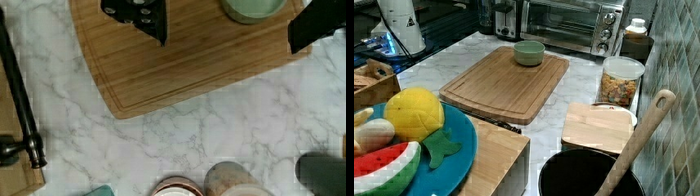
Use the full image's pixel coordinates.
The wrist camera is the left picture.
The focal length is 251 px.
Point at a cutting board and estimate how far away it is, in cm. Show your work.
Location: (184, 61)
Edge pixels: (84, 58), (297, 58)
Size in pixels = 297 - 84 = 213 px
Real size ~ 40.8 cm
Depth = focal length * real size / size in pixels = 251 * 40.8 / 213 = 48.1 cm
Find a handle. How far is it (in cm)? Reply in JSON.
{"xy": [18, 101], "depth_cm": 40.6}
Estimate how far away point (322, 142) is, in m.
0.493
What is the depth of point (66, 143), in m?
0.496
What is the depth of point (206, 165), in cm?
49.2
